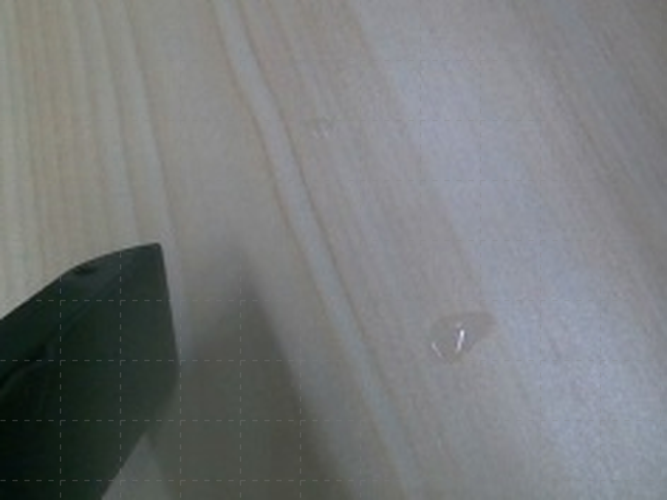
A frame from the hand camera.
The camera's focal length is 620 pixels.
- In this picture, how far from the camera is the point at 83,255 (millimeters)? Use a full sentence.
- In this image, the depth of the point at 83,255 is roughly 113 mm.
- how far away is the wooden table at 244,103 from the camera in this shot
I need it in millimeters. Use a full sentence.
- The scene depth at the wooden table at 244,103 is 123 mm.
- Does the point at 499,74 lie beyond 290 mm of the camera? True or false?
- false
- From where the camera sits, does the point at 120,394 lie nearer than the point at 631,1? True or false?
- true
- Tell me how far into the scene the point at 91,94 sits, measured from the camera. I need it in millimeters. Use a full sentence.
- From where the picture was taken, the point at 91,94 is about 128 mm away.
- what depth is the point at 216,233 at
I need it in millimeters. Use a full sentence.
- Looking through the camera, the point at 216,233 is about 111 mm away.
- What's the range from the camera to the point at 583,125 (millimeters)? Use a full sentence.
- From the lens, the point at 583,125 is about 112 mm away.
